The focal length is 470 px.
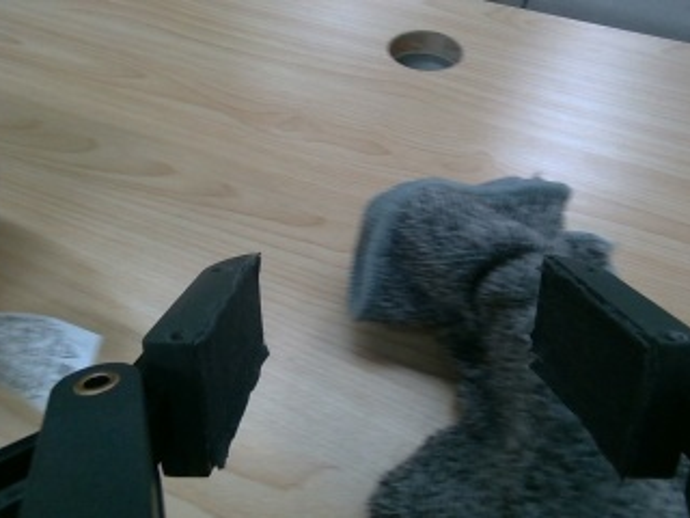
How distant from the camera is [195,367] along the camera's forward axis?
0.221 feet

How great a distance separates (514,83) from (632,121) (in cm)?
7.1

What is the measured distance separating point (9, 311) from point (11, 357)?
0.103ft

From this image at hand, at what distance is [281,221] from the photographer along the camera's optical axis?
0.723ft

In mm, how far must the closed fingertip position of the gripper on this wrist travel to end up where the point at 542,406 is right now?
48

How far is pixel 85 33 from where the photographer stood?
323 millimetres

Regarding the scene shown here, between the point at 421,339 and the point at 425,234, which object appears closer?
the point at 425,234

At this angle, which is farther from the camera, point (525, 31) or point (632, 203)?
point (525, 31)

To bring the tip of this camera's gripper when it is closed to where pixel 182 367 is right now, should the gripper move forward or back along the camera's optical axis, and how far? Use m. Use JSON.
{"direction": "back", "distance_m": 0.045}

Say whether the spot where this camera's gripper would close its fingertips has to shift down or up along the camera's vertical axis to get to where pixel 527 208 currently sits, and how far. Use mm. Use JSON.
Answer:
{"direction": "up", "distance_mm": 25}

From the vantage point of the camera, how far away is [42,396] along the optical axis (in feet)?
0.556

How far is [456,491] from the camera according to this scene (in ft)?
0.454

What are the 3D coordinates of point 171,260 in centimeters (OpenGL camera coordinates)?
(-7.6, 0.0, -20.9)

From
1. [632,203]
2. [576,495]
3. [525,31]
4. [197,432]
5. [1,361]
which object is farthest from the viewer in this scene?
[525,31]

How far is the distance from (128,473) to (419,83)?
0.909 feet

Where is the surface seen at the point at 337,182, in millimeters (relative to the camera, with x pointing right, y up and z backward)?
(-3, 38, -235)

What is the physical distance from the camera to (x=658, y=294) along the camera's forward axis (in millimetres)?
194

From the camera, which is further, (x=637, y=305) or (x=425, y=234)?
(x=425, y=234)

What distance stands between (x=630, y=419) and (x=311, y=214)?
0.171 metres

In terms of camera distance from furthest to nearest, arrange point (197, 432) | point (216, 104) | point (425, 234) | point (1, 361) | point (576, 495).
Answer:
1. point (216, 104)
2. point (1, 361)
3. point (425, 234)
4. point (576, 495)
5. point (197, 432)

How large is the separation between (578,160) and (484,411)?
15.6 centimetres

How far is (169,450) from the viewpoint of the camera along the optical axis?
0.226 feet

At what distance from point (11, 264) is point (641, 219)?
0.946 ft

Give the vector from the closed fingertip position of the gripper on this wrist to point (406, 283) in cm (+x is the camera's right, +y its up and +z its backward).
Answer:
(0.8, -0.2, -4.4)

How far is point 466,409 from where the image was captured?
0.161 meters

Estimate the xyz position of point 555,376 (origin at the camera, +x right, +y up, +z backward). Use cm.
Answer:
(4.2, -2.3, -9.1)

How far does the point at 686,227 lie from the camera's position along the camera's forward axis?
8.45 inches
